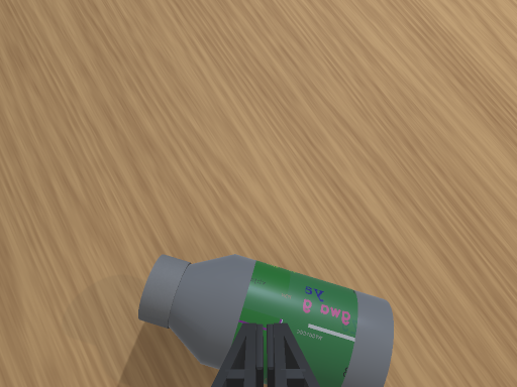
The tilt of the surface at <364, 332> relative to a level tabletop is 10°.
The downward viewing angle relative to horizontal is 67°.
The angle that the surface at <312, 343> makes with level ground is 14°.
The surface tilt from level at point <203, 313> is 35°.
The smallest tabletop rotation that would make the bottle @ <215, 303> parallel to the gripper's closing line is 16°.
